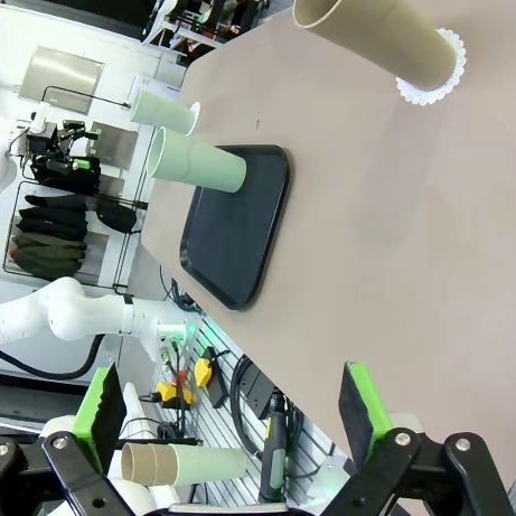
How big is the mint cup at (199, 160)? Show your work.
Actual size ≈ 17.1 cm
Opposite edges: (150, 151), (246, 170)
Apparent size = √((246 − 150)² + (170 − 151)²) = 98 px
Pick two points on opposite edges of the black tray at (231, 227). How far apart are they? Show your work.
Actual size ≈ 26.5 cm
Opposite edges: (211, 292), (254, 145)
Apparent size = √((254 − 211)² + (292 − 145)²) = 153 px
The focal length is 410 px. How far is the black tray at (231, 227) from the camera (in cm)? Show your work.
Distance = focal length × actual size ÷ apparent size = 410 × 26.5 ÷ 153 = 71.0 cm
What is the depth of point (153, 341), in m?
1.118
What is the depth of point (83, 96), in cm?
397.8
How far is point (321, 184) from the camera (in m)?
0.511
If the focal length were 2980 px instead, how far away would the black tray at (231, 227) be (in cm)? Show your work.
Distance = focal length × actual size ÷ apparent size = 2980 × 26.5 ÷ 153 = 516.1 cm
